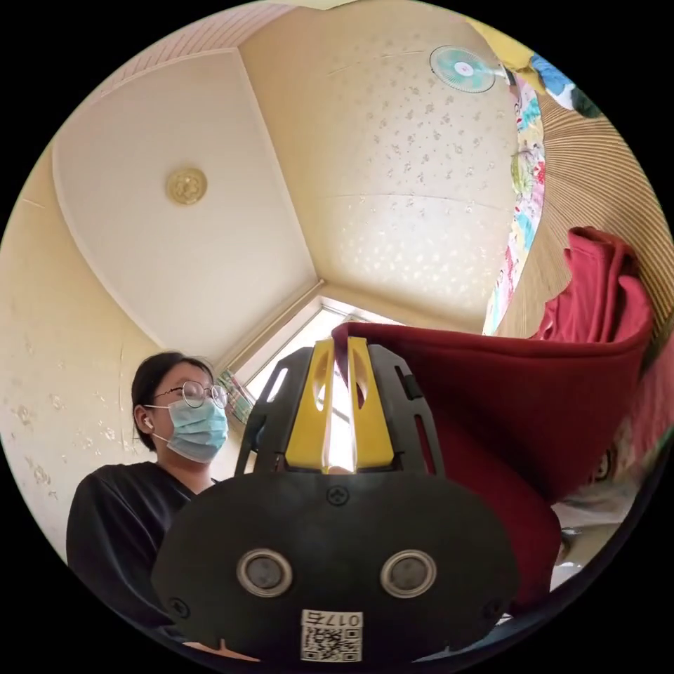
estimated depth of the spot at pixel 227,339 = 249 cm.
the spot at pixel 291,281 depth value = 291 cm.
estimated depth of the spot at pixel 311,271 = 312 cm.
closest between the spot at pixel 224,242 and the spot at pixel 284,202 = The spot at pixel 224,242.
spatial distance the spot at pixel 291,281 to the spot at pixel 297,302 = 36 cm.
